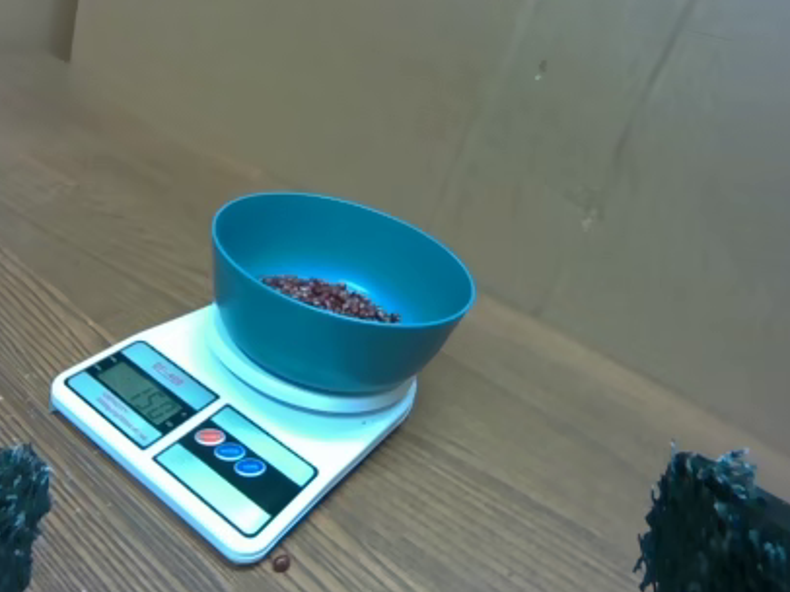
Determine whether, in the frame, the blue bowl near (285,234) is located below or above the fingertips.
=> above
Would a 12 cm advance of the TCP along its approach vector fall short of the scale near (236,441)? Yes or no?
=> yes
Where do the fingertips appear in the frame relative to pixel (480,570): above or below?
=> above
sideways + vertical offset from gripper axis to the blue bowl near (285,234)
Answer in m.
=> 0.053 m left and 0.108 m down
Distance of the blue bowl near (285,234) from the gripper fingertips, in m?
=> 0.371 m
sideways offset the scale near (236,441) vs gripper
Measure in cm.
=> 6.5 cm left
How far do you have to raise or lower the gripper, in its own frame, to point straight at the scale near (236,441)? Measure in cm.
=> 16.2 cm down
